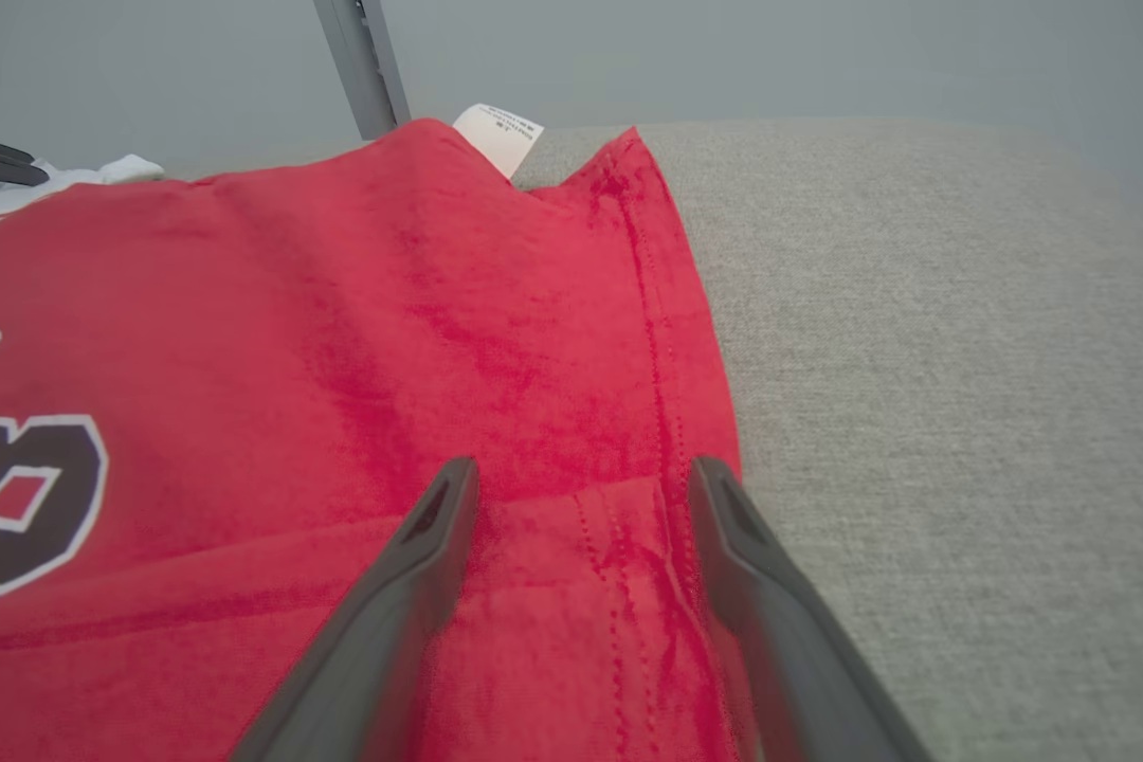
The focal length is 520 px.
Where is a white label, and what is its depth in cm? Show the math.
Pixel: (500, 133)
Opposite edges: (466, 111), (527, 154)
Span in the image = √((527 − 466)² + (154 − 111)²) = 75 px
Actual span ≈ 2.5 cm
Depth = focal length × actual span ÷ span in the image = 520 × 2.5 ÷ 75 = 17.3 cm
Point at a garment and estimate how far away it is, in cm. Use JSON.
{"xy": [227, 347], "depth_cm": 14.0}
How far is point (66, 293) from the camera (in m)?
0.160
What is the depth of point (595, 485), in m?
0.109
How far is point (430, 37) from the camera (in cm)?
50.2
